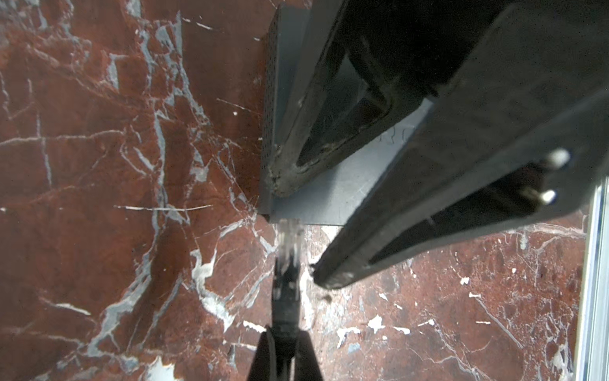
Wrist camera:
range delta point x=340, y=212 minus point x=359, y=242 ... 62 mm
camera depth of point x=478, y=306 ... 209 mm
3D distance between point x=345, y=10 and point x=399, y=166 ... 51 mm
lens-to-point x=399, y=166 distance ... 66 mm
